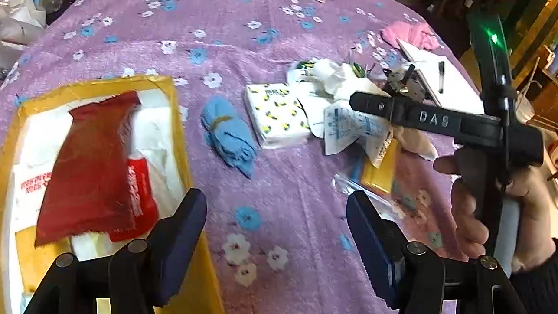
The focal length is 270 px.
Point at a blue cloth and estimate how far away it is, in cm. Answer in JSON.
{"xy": [229, 135], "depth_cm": 22.7}
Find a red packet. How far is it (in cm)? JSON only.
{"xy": [145, 210], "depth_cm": 14.8}
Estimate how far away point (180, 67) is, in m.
0.310
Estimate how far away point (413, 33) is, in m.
0.500
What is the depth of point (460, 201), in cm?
17.8
